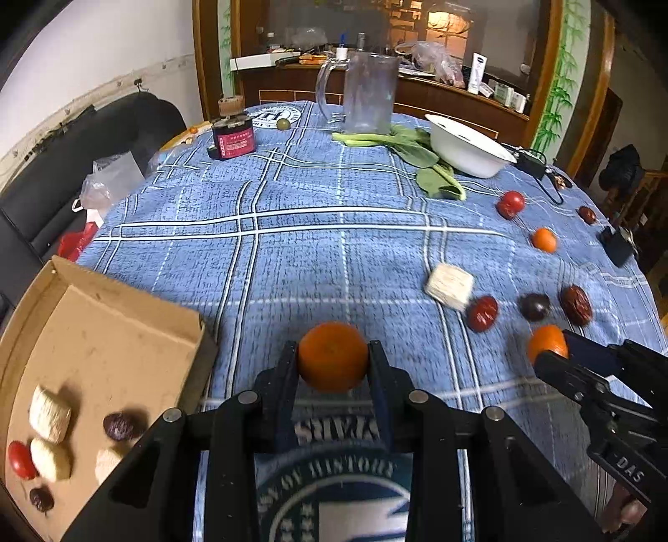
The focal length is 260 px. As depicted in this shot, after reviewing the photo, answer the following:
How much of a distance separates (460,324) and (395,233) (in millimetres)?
89

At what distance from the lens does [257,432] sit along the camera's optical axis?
0.068 m

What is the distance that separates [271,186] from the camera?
0.723 ft

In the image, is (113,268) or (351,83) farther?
(351,83)

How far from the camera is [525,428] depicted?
11.6 centimetres

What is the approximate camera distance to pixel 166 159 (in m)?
0.681

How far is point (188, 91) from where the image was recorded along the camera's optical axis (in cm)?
98.4

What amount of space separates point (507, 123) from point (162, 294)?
1059 mm

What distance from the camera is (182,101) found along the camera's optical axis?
0.979 meters

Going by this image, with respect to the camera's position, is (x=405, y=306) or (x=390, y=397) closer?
(x=390, y=397)

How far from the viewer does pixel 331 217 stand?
0.202m

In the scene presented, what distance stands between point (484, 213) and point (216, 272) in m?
0.285

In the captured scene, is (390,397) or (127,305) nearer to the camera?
(390,397)

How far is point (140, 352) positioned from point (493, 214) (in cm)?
37.4

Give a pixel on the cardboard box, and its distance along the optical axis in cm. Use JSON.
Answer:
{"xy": [125, 317], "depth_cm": 14.6}

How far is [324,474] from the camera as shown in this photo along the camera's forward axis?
10.7 cm

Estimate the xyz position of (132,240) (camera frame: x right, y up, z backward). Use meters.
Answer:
(-0.203, 0.041, -0.198)

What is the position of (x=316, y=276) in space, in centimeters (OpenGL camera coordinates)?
(-1.3, 0.3, -18.8)
